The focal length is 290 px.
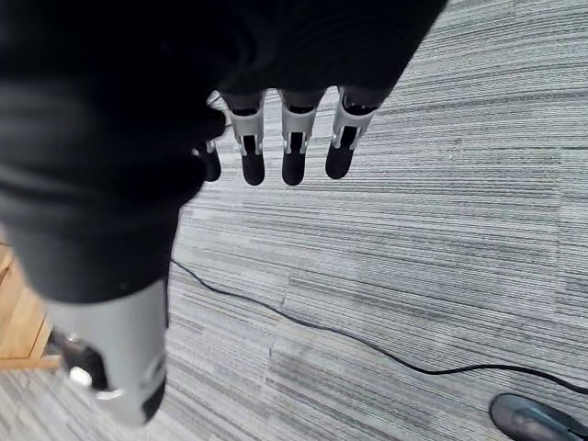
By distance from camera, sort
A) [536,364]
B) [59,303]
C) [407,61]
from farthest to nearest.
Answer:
[536,364] > [407,61] > [59,303]

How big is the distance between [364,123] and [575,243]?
1.579ft

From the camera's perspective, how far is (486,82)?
0.55 m

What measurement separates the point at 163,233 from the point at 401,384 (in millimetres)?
519

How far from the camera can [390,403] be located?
47.0cm

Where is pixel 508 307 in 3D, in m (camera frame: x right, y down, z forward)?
(0.332, 0.106, 0.433)

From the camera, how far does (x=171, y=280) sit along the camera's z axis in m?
0.79

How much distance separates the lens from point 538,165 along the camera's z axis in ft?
1.54

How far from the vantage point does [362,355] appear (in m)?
0.51

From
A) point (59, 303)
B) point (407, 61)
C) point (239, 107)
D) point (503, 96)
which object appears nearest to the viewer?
point (59, 303)

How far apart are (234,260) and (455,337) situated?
0.48 metres

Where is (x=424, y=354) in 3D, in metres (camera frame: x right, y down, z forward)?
(0.221, 0.190, 0.468)

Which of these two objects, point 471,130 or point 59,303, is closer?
point 59,303

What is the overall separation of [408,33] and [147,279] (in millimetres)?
87

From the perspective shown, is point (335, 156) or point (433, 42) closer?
point (335, 156)

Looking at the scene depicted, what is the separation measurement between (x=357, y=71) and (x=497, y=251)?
0.50 metres

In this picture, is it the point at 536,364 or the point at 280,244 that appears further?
the point at 280,244

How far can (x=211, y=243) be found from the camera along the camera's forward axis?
75.9 cm

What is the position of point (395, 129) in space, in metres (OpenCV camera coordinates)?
(0.226, -0.226, 0.603)

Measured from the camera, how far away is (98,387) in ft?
0.24

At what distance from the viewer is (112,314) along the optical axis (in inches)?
2.51

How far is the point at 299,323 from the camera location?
581mm

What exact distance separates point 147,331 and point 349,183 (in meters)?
0.59
